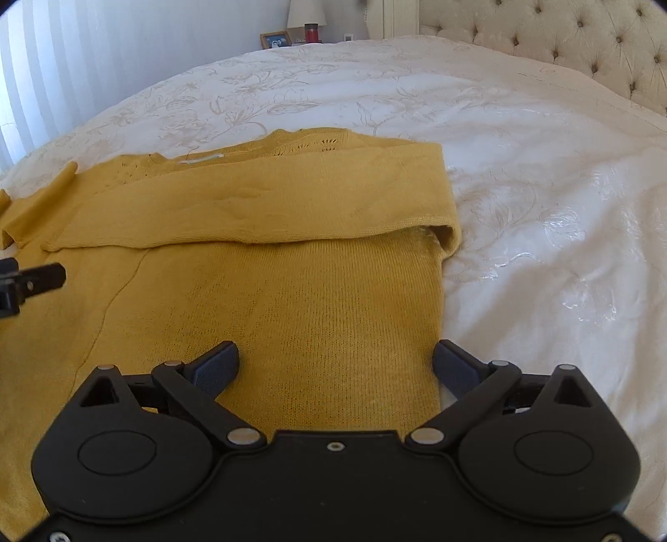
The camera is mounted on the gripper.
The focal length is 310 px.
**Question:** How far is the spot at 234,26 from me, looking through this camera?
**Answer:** 1.143 m

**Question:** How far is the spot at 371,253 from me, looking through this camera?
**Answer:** 0.179 m

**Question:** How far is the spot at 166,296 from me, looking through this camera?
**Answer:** 0.162 m

